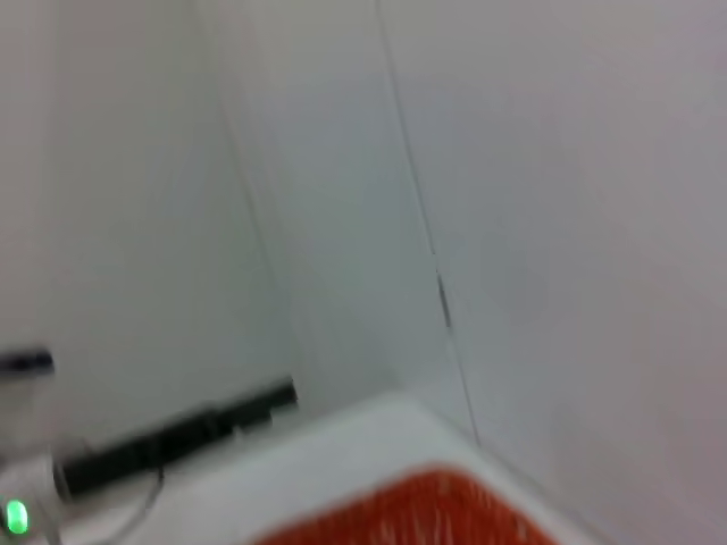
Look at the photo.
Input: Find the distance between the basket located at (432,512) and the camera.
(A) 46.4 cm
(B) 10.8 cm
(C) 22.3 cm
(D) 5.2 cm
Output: (A)
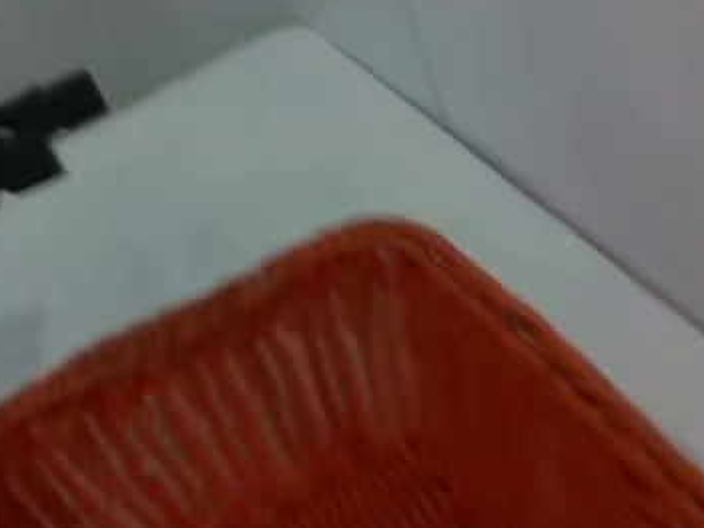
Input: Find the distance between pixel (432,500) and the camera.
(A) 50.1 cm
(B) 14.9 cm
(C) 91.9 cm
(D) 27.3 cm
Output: (A)
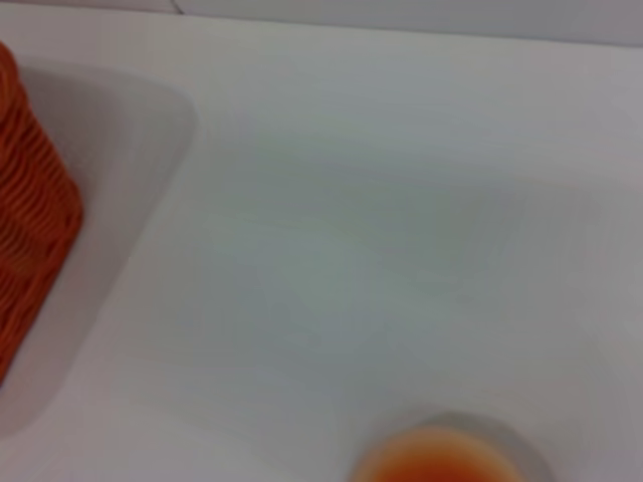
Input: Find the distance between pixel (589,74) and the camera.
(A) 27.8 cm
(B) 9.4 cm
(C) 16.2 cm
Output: (A)
